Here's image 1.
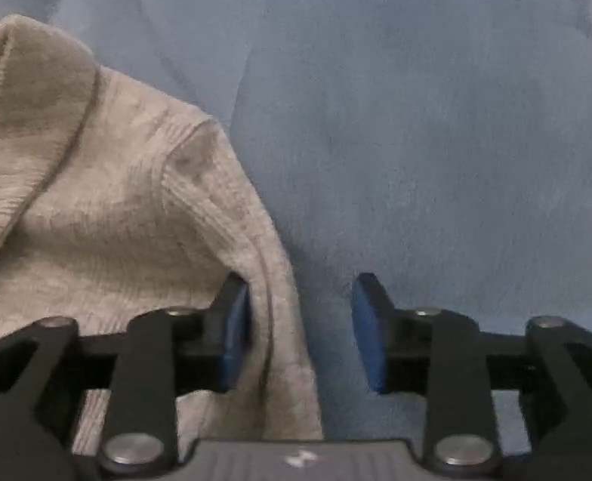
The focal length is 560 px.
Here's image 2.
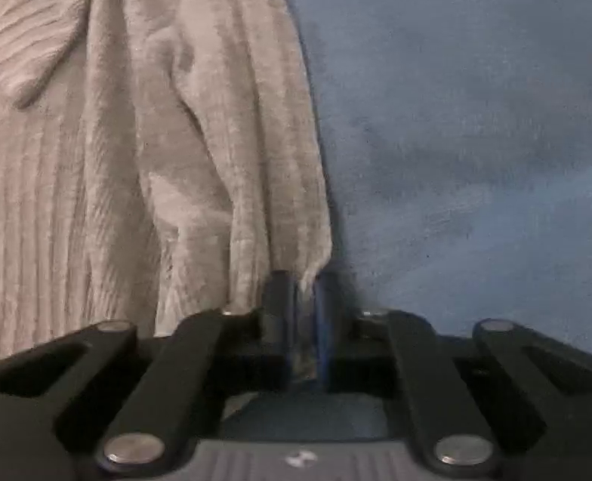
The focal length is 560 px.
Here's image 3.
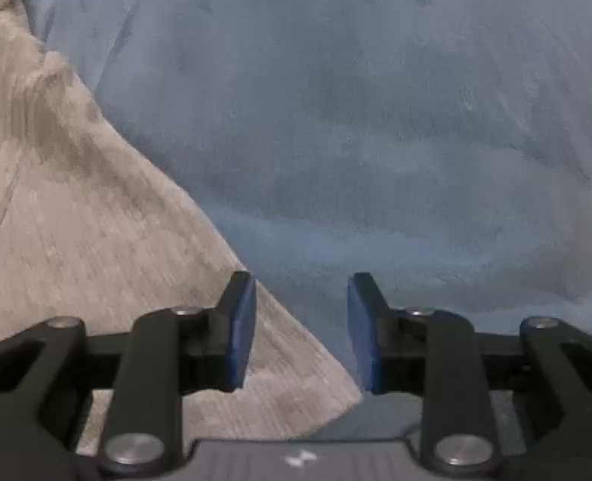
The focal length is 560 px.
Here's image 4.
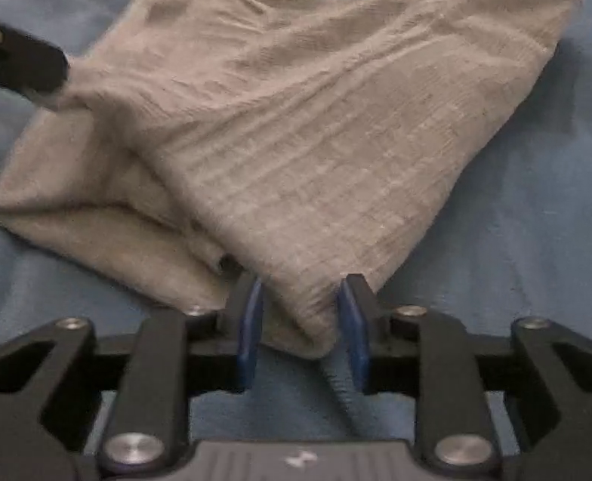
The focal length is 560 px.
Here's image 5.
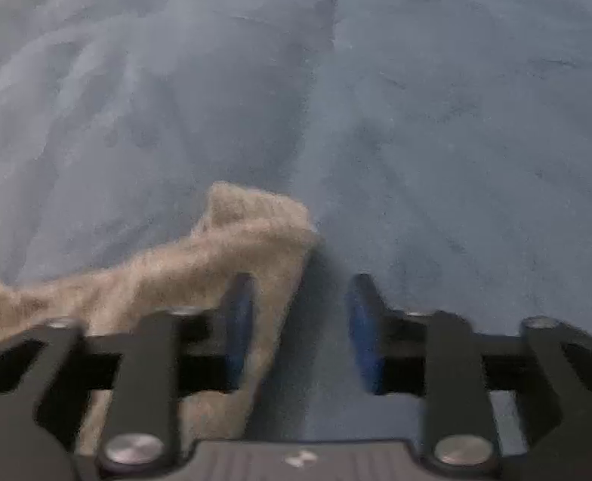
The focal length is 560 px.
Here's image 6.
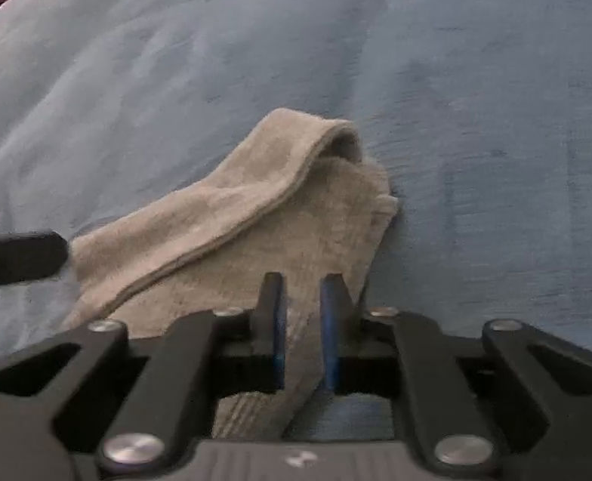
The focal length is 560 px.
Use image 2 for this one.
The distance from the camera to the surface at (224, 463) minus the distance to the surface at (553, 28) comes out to -12.0 cm.
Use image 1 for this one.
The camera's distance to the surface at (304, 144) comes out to 22.6 cm.
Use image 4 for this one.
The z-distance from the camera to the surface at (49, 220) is 26.1 cm.
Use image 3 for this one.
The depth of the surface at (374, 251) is 30.9 cm.
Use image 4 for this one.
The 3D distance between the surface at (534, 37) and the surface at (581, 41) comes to 11.2 cm.
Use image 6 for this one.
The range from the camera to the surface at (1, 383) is 8.2 cm.
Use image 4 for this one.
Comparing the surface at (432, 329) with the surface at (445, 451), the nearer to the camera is the surface at (445, 451).
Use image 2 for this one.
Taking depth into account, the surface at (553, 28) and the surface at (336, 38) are 8.7 cm apart.
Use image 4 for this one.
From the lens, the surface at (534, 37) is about 25.6 cm away.
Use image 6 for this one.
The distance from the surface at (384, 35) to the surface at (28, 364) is 30.5 cm.
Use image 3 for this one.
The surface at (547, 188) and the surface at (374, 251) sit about 11.6 cm from each other.
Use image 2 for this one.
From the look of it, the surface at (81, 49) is 24.4 cm from the camera.
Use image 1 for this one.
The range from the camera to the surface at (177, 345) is 10.9 cm.
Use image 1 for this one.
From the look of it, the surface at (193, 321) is 11.8 cm from the camera.
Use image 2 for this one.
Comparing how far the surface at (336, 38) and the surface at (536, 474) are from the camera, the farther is the surface at (336, 38).
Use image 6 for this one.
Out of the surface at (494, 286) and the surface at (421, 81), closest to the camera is the surface at (494, 286).
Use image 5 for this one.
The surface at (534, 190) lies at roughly 23.2 cm from the camera.
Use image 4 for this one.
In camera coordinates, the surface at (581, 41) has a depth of 33.4 cm.
